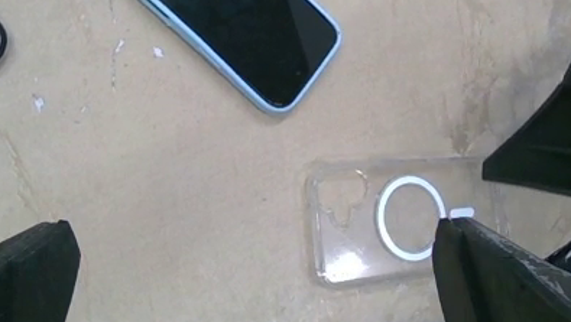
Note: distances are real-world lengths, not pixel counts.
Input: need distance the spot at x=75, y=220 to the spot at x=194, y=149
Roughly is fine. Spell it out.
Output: Seventy-four millimetres.
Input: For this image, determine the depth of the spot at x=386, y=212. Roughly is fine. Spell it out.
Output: Four hundred one millimetres.
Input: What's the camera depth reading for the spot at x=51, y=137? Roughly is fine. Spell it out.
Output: Three hundred twenty-two millimetres.
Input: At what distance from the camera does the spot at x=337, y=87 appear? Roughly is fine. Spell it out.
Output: Three hundred ninety-seven millimetres.
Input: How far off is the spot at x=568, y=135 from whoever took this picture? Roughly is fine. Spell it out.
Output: Three hundred twenty-nine millimetres.
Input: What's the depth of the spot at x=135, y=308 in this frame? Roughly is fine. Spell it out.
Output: Three hundred twenty-nine millimetres.
